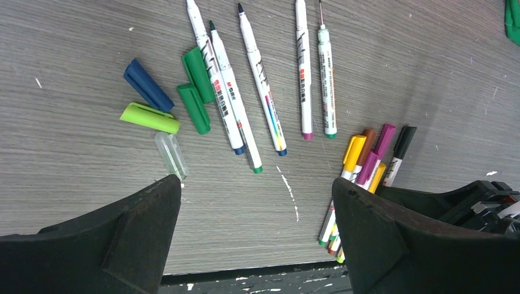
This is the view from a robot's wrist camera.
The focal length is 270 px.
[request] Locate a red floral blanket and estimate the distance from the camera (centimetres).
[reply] This image doesn't seem to have a red floral blanket in it.
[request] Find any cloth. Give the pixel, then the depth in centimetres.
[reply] The camera can't see the cloth from here.
